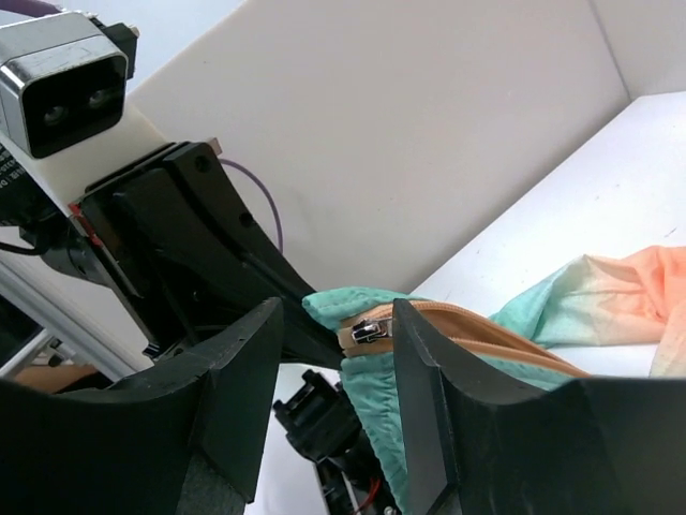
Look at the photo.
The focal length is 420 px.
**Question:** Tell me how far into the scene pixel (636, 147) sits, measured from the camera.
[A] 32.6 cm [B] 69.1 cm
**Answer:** [B] 69.1 cm

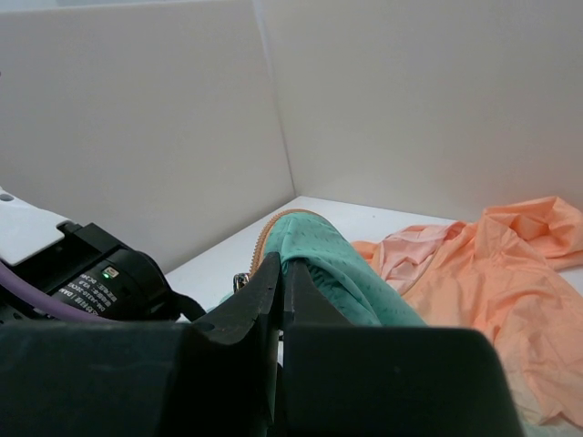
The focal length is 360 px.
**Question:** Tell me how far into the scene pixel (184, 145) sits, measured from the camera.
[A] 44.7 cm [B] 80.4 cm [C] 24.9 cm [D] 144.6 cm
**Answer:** [B] 80.4 cm

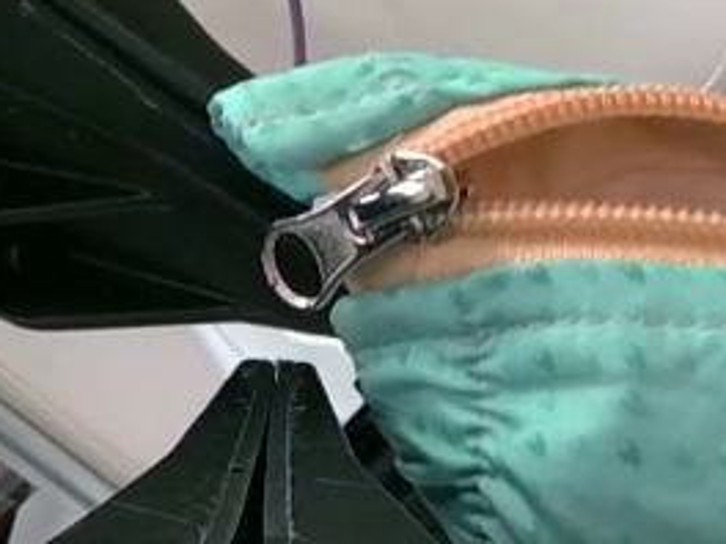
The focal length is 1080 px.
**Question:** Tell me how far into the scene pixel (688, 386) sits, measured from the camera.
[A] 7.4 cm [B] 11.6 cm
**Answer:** [B] 11.6 cm

